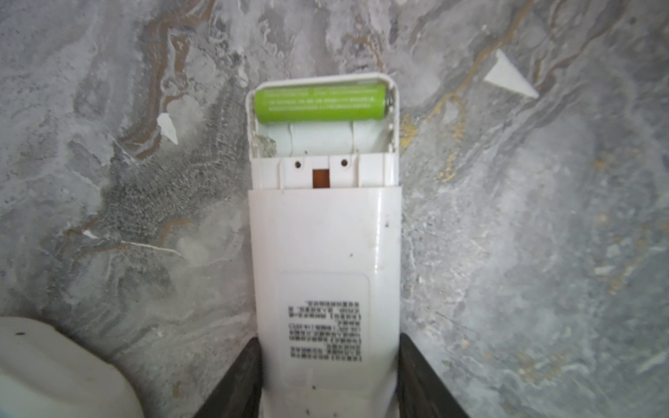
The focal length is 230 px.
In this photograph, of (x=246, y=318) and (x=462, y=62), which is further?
(x=246, y=318)

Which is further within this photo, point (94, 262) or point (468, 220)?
point (94, 262)

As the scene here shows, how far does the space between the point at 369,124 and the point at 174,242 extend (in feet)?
0.31

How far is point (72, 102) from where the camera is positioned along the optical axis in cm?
10.3

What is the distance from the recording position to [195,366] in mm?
111

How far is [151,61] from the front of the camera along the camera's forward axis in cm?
9.6

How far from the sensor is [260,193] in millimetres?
80

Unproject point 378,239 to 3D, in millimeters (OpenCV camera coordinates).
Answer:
(17, 7, 76)

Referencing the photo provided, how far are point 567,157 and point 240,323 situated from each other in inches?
5.55

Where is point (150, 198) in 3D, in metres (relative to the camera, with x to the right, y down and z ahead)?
(-0.078, -0.007, 0.103)

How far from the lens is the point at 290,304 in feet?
0.27

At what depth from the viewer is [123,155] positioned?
0.10 m

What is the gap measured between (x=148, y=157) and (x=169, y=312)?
6.6 centimetres

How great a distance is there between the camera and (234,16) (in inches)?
3.55

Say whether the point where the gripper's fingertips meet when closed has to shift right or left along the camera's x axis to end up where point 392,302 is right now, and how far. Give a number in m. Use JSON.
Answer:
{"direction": "right", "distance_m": 0.023}

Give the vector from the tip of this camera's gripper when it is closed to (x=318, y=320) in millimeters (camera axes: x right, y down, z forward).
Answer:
(-2, -17, -13)

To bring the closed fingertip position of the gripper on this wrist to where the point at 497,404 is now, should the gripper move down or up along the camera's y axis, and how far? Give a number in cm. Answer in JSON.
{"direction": "down", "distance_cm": 2.1}

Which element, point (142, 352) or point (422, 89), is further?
point (142, 352)

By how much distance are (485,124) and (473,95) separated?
10mm

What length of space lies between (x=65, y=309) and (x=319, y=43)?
16.7 cm

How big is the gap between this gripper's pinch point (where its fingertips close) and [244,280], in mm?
44

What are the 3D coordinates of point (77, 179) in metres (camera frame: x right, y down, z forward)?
(-0.114, -0.016, 0.107)

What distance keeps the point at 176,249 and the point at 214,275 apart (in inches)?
0.80

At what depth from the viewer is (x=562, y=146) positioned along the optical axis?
8.2 centimetres

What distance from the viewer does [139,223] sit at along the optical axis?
0.346 ft
